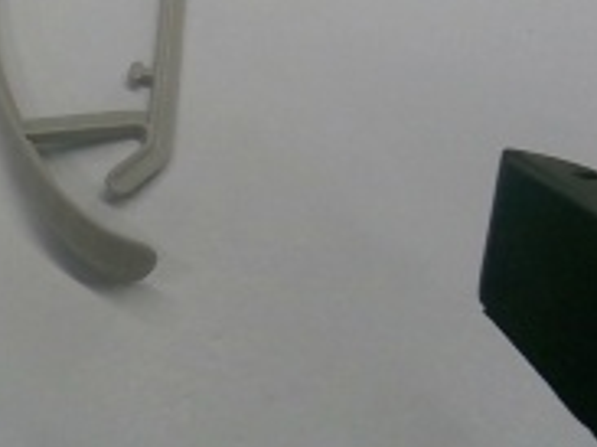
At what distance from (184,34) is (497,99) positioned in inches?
5.11

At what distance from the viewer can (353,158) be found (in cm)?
27.3

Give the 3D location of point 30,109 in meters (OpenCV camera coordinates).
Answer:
(-0.105, -0.045, 0.263)

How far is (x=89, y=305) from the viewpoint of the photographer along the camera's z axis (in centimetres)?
22.4

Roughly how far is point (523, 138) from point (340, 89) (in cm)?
7.1

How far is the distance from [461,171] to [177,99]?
0.110 m

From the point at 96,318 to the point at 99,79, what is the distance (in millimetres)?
104

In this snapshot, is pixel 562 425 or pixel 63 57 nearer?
pixel 562 425

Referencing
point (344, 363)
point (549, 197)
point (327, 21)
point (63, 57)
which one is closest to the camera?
point (549, 197)

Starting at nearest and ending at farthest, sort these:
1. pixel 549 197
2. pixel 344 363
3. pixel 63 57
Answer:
pixel 549 197
pixel 344 363
pixel 63 57

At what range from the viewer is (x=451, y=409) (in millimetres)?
226

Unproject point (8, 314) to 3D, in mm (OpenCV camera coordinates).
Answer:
(-93, 30, 218)

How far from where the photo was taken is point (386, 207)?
0.862ft

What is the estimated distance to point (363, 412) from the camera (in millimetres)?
221

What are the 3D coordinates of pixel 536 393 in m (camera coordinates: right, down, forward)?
(0.068, 0.049, 0.234)

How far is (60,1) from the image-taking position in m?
0.296

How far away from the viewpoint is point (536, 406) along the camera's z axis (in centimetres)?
23.1

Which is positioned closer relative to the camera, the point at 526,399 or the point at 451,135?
the point at 526,399

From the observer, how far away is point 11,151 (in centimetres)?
25.0

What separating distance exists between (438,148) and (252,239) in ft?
0.274

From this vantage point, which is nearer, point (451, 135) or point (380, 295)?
point (380, 295)

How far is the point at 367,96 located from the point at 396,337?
4.03 inches

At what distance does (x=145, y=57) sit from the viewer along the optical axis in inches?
11.23
